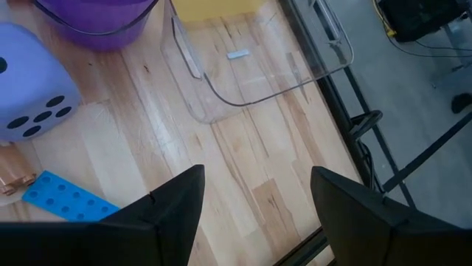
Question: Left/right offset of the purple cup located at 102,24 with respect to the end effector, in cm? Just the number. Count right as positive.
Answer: -13.9

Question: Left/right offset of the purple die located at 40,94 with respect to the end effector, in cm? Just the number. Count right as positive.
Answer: -18.1

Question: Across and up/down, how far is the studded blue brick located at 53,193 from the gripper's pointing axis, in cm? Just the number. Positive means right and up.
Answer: [-19.9, -8.7]

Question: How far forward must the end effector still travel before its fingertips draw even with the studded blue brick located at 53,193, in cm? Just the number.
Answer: 11.1

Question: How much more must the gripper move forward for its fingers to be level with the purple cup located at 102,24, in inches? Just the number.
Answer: 6.0

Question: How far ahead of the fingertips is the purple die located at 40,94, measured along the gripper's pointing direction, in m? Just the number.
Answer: 0.109

